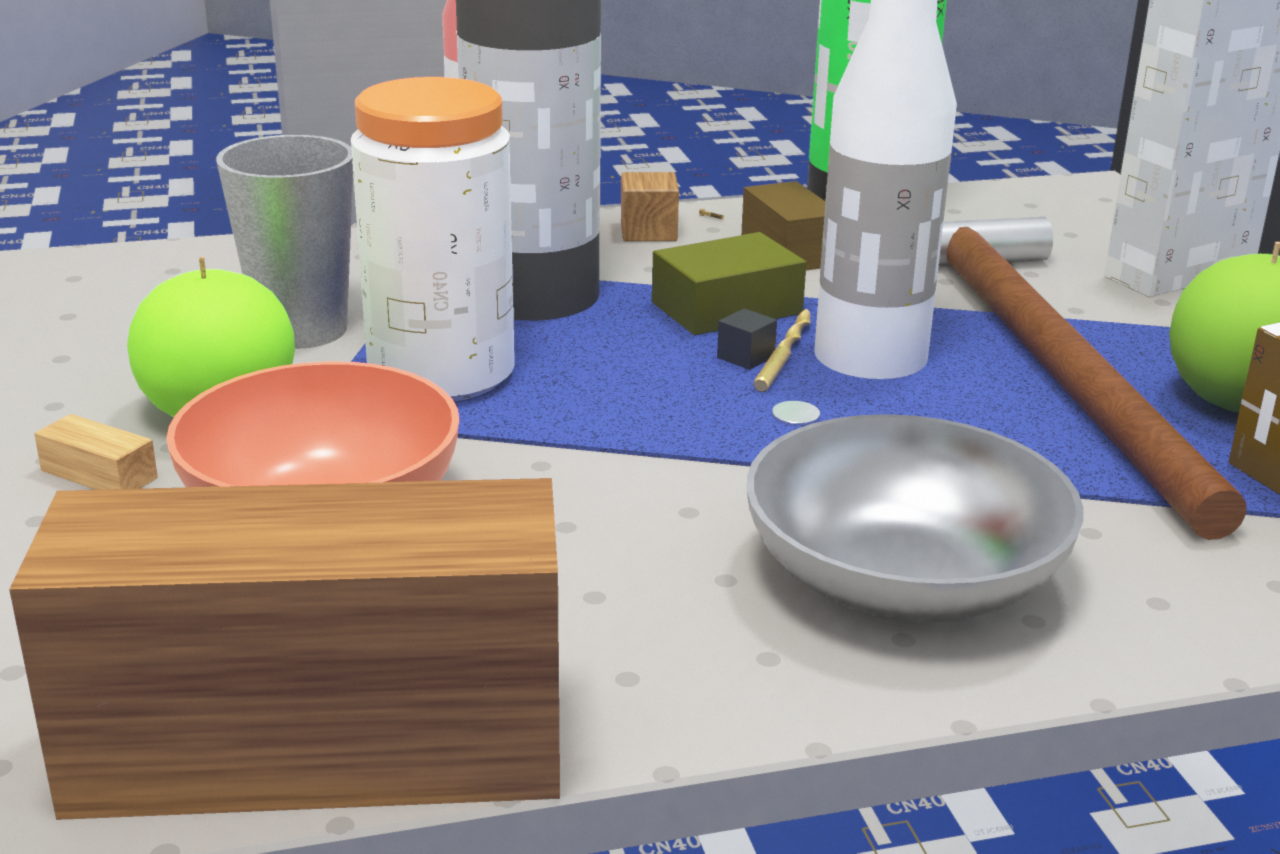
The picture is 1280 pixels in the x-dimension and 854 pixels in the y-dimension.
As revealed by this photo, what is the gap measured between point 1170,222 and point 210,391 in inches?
21.41

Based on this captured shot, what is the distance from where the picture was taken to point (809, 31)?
393.4cm

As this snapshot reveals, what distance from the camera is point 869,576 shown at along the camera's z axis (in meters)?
0.585

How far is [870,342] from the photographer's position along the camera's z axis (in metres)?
0.806

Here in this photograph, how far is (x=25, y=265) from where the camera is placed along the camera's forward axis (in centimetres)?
93.7

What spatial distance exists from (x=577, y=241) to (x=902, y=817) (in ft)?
3.239

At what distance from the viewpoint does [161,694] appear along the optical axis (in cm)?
49.9

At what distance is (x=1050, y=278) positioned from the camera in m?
0.946

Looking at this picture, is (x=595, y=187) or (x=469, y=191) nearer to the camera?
(x=469, y=191)

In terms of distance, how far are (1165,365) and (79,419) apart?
54.7 centimetres

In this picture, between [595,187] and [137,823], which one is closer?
[137,823]

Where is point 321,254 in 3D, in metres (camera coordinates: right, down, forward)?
(-0.165, -0.089, 0.817)

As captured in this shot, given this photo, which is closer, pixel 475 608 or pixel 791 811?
pixel 475 608

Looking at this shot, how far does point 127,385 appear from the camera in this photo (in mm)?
800

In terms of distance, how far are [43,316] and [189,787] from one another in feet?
1.437

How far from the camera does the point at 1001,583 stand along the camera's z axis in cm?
58.5

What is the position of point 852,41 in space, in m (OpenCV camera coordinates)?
(0.127, -0.230, 0.943)

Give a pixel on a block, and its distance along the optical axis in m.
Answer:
(786, 218), 0.933 m
